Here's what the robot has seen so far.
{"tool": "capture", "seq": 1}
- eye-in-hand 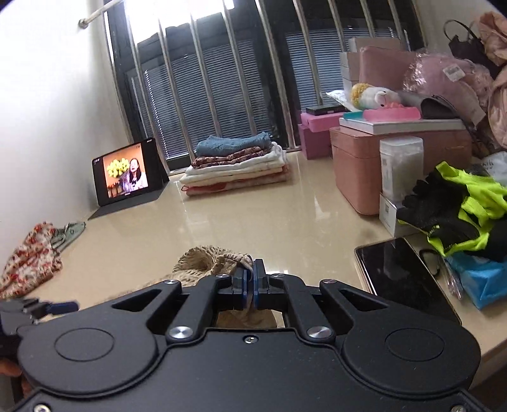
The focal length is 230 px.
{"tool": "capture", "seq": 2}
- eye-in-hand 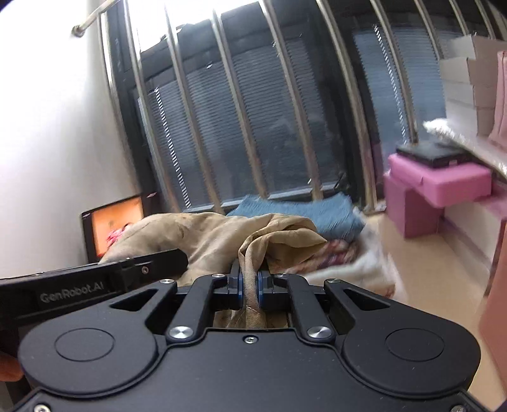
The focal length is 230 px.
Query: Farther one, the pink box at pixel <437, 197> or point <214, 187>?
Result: Point <214, 187>.
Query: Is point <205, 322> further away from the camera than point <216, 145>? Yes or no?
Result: No.
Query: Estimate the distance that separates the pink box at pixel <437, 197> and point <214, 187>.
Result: 516mm.
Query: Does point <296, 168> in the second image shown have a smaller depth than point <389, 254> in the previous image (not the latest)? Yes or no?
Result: No.
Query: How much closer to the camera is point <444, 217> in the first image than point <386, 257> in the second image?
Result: 68mm.
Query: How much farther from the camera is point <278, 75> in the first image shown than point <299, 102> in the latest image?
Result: 275mm.
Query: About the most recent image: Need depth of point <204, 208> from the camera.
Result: 726mm.
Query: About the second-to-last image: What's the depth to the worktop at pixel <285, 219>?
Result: 419mm.
